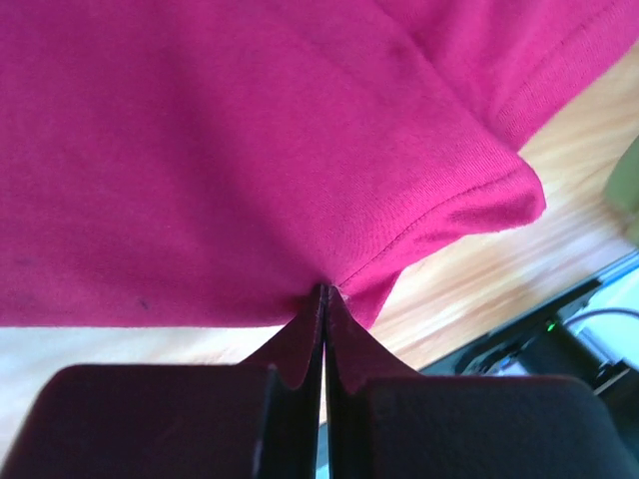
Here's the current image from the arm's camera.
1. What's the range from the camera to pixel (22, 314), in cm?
Approx. 9.3 centimetres.
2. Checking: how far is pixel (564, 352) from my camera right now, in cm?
Approx. 36.7 centimetres.
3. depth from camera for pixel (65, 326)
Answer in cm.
Approx. 10.1 centimetres.
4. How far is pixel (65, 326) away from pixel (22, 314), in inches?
Approx. 0.4 inches.
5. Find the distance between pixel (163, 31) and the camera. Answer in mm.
Approx. 68 millimetres.
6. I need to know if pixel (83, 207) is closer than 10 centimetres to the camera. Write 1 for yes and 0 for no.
1
